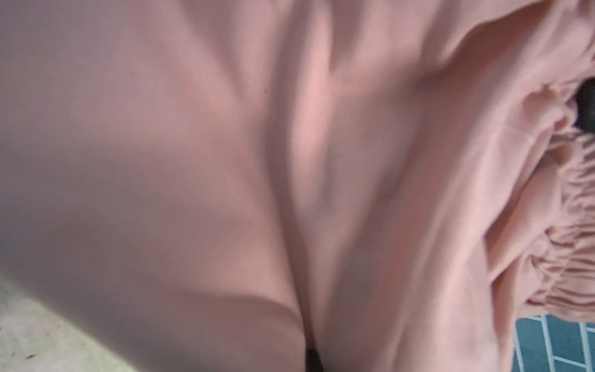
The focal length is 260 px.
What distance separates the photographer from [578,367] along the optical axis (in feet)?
1.284

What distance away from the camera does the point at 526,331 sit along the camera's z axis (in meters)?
0.429

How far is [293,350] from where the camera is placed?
9.3 cm

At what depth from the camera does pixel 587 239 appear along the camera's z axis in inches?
4.03

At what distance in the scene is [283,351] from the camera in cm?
9.3

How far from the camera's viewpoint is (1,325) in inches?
4.63

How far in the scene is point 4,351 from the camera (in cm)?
11.7

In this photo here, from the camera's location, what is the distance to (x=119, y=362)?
141mm
